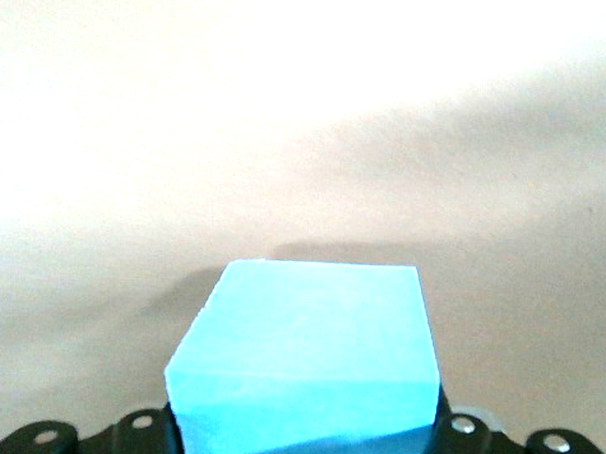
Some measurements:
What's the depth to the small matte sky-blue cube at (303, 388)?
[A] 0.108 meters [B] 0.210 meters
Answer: [A] 0.108 meters
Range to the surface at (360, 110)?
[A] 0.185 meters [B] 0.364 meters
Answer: [A] 0.185 meters
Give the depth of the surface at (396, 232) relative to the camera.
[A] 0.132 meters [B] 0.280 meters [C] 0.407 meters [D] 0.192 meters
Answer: [D] 0.192 meters
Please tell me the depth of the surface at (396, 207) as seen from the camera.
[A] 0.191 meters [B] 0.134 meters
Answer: [A] 0.191 meters
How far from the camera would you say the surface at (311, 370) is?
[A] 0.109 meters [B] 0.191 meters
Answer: [A] 0.109 meters
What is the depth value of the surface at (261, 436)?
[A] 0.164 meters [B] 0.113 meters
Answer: [B] 0.113 meters
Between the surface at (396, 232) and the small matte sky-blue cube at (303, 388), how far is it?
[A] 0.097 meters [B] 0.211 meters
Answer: [A] 0.097 meters
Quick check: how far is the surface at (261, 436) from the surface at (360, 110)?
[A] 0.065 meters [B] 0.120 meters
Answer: [B] 0.120 meters
